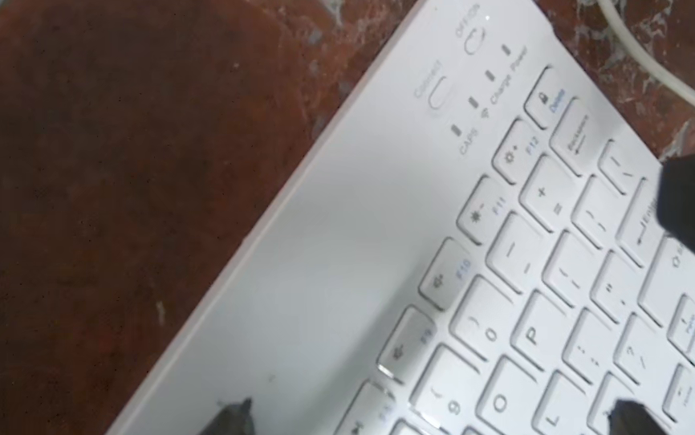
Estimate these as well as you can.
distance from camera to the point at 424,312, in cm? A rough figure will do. 13
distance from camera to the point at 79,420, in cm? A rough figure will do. 11
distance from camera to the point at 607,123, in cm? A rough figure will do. 14
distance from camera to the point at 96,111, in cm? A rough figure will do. 10
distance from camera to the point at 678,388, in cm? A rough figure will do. 16
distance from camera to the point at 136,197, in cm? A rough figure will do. 11
